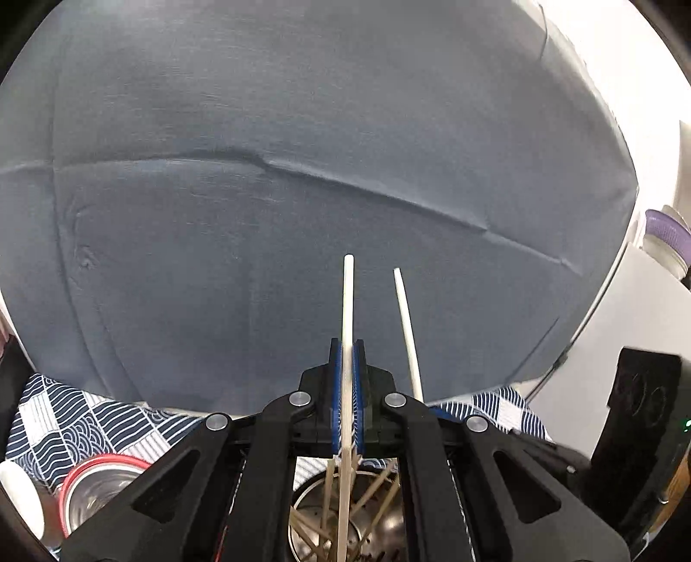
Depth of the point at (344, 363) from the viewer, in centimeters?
The depth is 12.4 cm.

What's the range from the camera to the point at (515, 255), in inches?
10.6 in, roughly.

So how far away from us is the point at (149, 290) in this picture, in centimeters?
18.0 cm from the camera.

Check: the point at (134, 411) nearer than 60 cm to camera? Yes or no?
yes

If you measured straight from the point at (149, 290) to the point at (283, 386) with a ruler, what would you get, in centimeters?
About 18.3 cm apart.

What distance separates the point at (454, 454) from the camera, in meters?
The point at (454, 454) sits about 0.062 m away.

